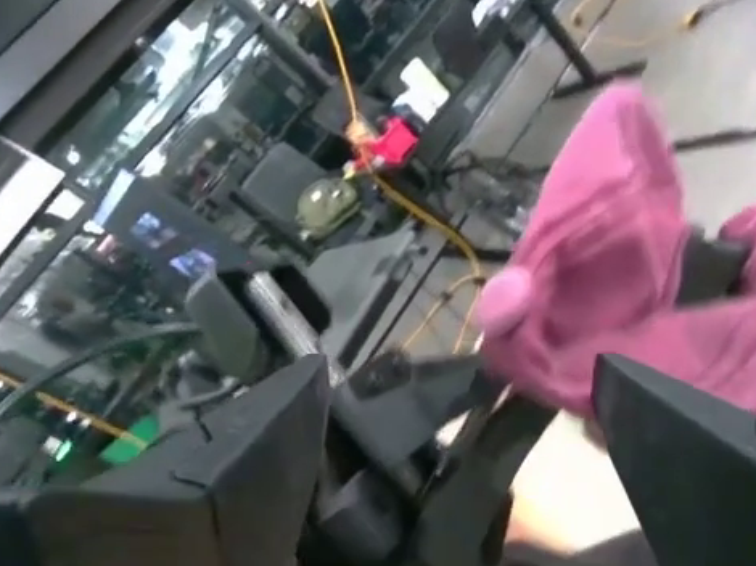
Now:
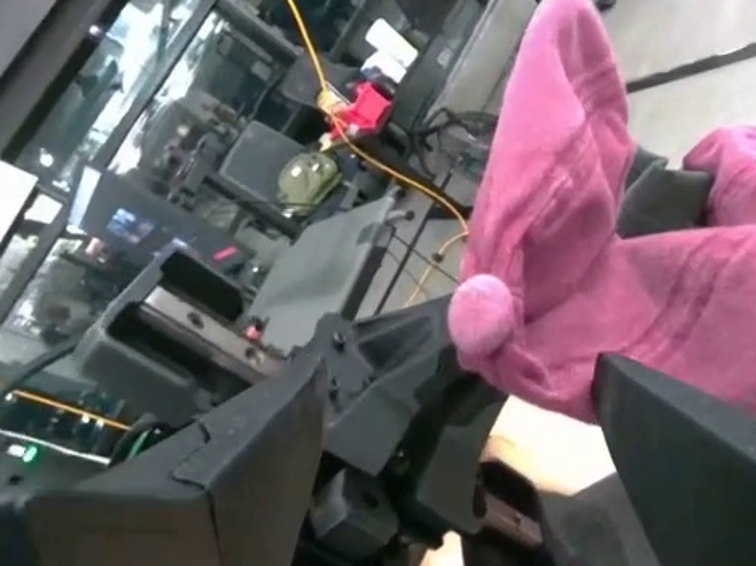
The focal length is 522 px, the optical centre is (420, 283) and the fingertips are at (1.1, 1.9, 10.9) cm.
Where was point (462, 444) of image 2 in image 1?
[483, 480]
